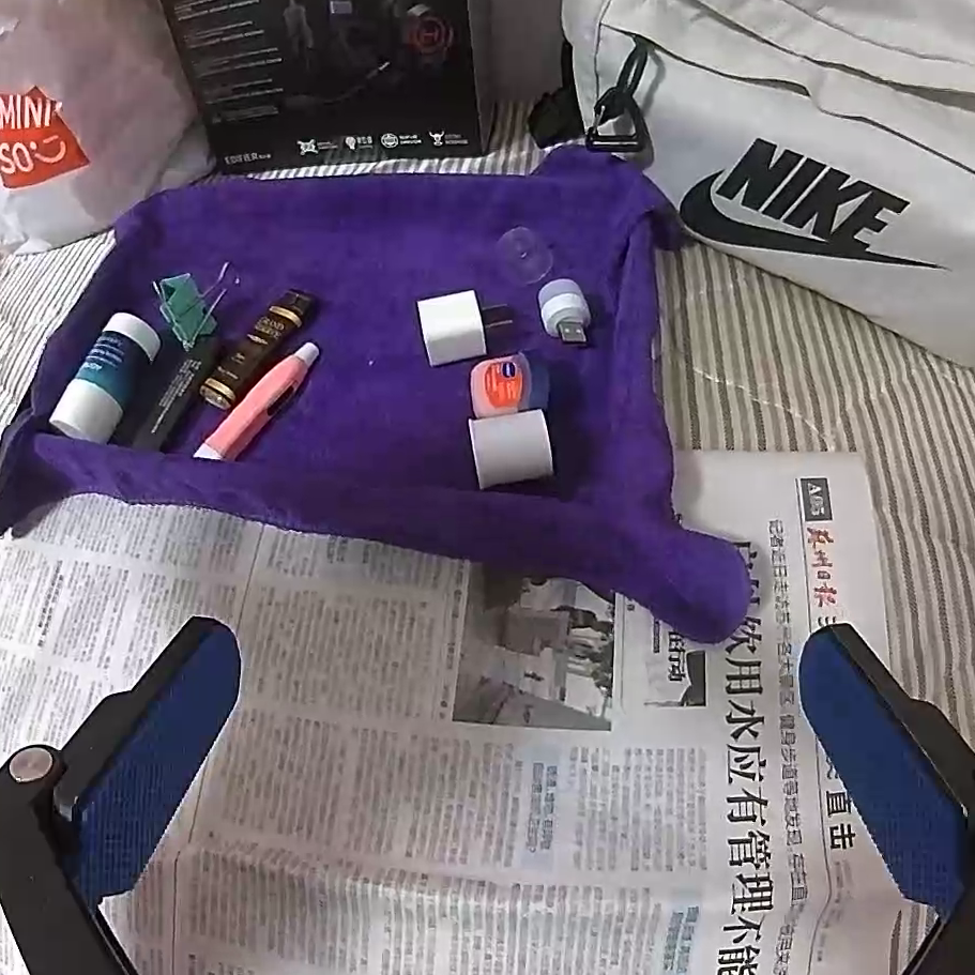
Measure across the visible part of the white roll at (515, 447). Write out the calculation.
Physical size: about 3.2 cm
Endpoints: (473, 455), (550, 442)
Size in the image = sqrt((550 - 473)^2 + (455 - 442)^2) = 78 px
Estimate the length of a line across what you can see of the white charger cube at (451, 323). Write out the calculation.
Physical size: about 3.3 cm
Endpoints: (446, 295), (458, 362)
Size in the image = sqrt((458 - 446)^2 + (362 - 295)^2) = 68 px
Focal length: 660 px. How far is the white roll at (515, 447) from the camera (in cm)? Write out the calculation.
Depth = focal length * physical size / size in the image = 660 * 3.2 / 78 = 27.1 cm
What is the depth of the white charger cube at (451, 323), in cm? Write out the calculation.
Depth = focal length * physical size / size in the image = 660 * 3.3 / 68 = 32.0 cm
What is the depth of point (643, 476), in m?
0.247
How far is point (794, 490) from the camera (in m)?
0.272
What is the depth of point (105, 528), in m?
0.289
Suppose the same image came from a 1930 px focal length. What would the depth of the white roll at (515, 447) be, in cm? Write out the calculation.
Depth = focal length * physical size / size in the image = 1930 * 3.2 / 78 = 79.2 cm
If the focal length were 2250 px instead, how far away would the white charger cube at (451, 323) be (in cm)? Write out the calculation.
Depth = focal length * physical size / size in the image = 2250 * 3.3 / 68 = 109.2 cm
